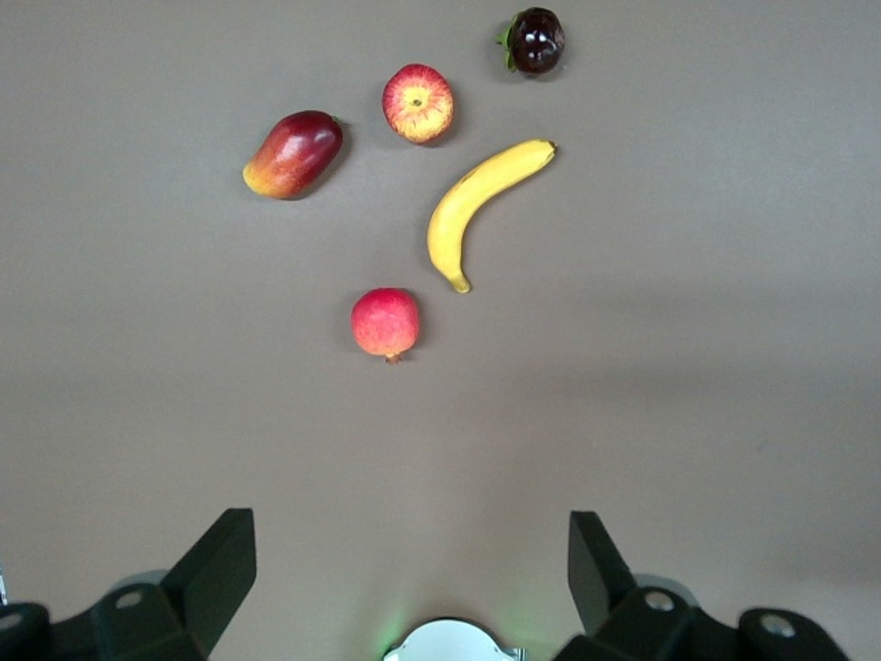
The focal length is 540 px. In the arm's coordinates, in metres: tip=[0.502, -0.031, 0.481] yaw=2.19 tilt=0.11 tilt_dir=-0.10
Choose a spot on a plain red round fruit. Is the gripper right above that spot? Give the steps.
Plain red round fruit: at (383, 313)
Going straight down, the gripper lands at: (466, 318)
Offset right in the image: about -0.088 m
Offset up in the image: about 0.016 m
Image right, in the arm's axes = (cos(yaw), sin(yaw)) = (cos(2.19), sin(2.19)) = (-0.580, 0.814)
Image up, in the arm's axes = (-sin(yaw), cos(yaw)) = (-0.814, -0.580)
Move = offset right * image right + offset up * image up = -0.088 * (-0.580, 0.814) + 0.016 * (-0.814, -0.580) = (0.038, -0.081) m
Target = tip + move = (0.502, -0.031) + (0.038, -0.081) = (0.540, -0.112) m
Distance to move = sqrt(0.038^2 + (-0.081)^2) = 0.089 m
Lined up (within 0.02 m)? 0.089 >= 0.02, so no
